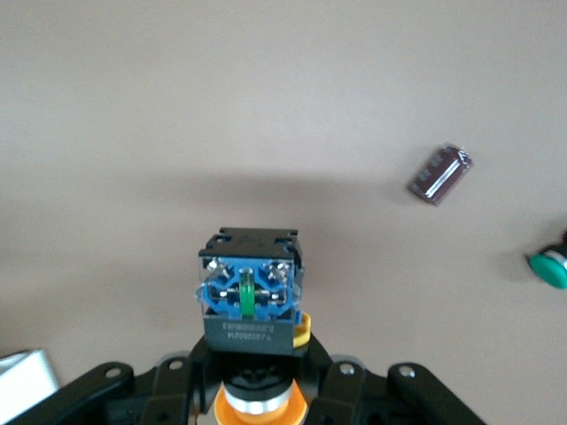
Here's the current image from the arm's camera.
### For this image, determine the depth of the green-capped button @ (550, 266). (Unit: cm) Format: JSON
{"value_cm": 31.8}

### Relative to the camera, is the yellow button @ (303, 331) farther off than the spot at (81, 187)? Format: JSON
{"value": false}

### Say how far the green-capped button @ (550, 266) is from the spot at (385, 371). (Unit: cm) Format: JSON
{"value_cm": 19.2}

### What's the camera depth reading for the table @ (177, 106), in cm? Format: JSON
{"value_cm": 33.1}

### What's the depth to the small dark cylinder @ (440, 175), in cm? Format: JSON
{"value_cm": 30.7}

